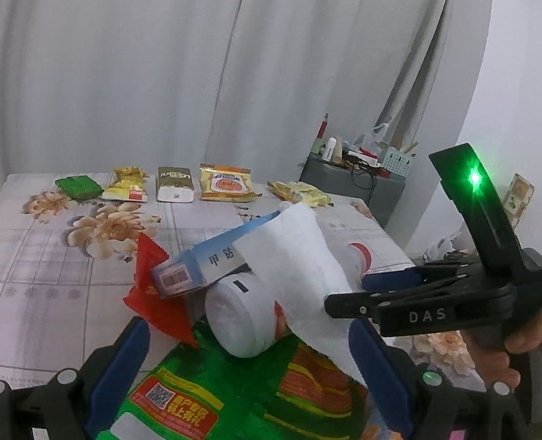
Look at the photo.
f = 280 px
Q: Distance between the crumpled yellow bag at (300, 194) and the orange biscuit packet at (228, 183) please
Measure in cm.
A: approx 12.8 centimetres
Q: Range to the grey cabinet at (354, 185) (cm)?
A: It's roughly 119.0 centimetres from the lens.
Q: Work out how far the orange biscuit packet at (228, 183) is from the camera's viewpoint. Measure in cm.
A: 46.5 centimetres or so.
Q: Has the red wrapper at (152, 297) got more than 40 centimetres of space between it and the camera? Return a boolean.
A: false
Q: The green packet at (77, 186) closer than the floral tablecloth at (35, 261)? Return a boolean.
A: false
